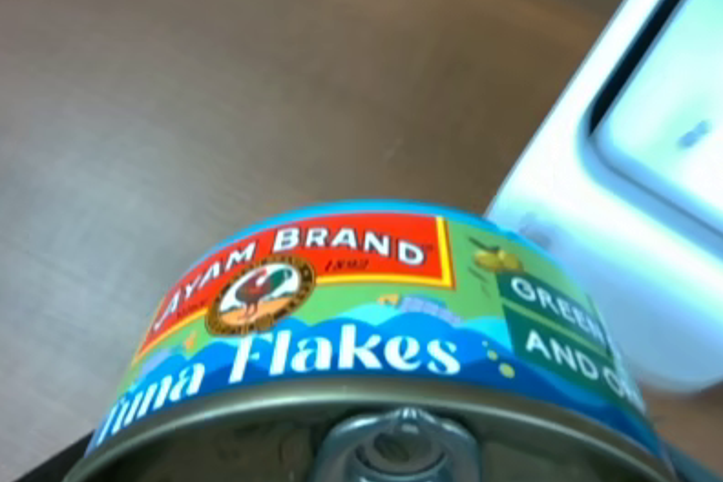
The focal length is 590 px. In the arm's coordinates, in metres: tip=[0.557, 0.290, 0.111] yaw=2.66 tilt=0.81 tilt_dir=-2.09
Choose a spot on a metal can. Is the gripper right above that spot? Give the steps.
Metal can: at (377, 408)
Going straight down, the gripper lands at: (372, 447)
Offset right in the image ≈ -0.001 m
Offset up in the image ≈ 0.003 m
Image right, in the arm's axes = (cos(yaw), sin(yaw)) = (cos(2.66), sin(2.66)) = (-0.886, 0.463)
Image up, in the arm's axes = (-sin(yaw), cos(yaw)) = (-0.463, -0.886)
Move = offset right × image right + offset up × image up = -0.001 × (-0.886, 0.463) + 0.003 × (-0.463, -0.886) = (-0.001, -0.003) m
Target = tip + move = (0.557, 0.290) + (-0.001, -0.003) = (0.556, 0.287) m
Length of the move = √((-0.001)² + (-0.003)²) = 0.003 m
Lined up (within 0.02 m)? 0.003 < 0.02, so yes
